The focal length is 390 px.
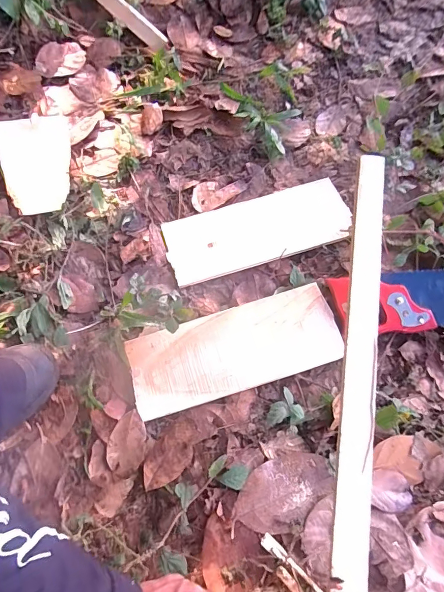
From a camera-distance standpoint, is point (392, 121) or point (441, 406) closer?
point (441, 406)

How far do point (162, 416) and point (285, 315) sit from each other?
0.233 meters

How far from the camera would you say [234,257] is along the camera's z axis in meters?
0.636

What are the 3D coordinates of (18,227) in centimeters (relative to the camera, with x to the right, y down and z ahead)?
(-34.5, -11.5, 65.7)

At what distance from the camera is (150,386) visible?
559 mm

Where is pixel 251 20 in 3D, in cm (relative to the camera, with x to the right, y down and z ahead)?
(6.6, -61.4, 86.7)

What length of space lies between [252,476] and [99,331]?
1.012 ft

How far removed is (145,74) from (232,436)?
0.708 m

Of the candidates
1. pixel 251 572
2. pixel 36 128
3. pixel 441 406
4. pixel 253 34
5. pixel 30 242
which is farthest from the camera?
pixel 253 34

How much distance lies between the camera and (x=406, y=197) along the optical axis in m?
0.659

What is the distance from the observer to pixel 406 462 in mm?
506

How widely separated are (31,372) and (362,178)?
50.9 centimetres

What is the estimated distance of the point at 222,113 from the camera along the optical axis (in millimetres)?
751

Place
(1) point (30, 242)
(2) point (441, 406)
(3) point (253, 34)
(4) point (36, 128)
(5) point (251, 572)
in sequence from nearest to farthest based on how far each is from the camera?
(5) point (251, 572) → (2) point (441, 406) → (1) point (30, 242) → (4) point (36, 128) → (3) point (253, 34)

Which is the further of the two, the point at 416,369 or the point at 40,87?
the point at 40,87

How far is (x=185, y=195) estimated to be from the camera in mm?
700

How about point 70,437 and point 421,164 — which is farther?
point 421,164

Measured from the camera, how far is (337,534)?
36.8cm

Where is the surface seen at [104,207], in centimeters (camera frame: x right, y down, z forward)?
(-20.9, -15.6, 68.8)

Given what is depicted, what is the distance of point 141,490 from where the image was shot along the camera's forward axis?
0.519 meters

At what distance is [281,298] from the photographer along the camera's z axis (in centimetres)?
60.0

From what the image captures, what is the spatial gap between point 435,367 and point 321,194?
0.331m
